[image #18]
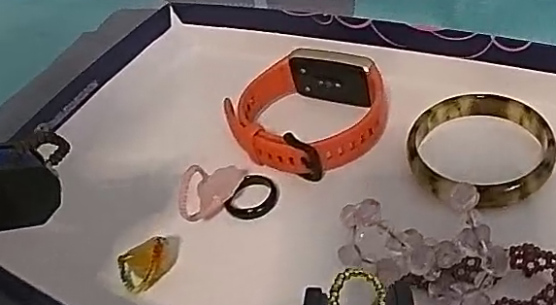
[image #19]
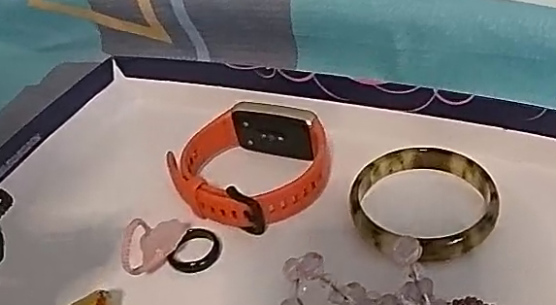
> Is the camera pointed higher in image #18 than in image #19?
no
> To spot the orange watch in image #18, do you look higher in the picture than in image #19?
yes
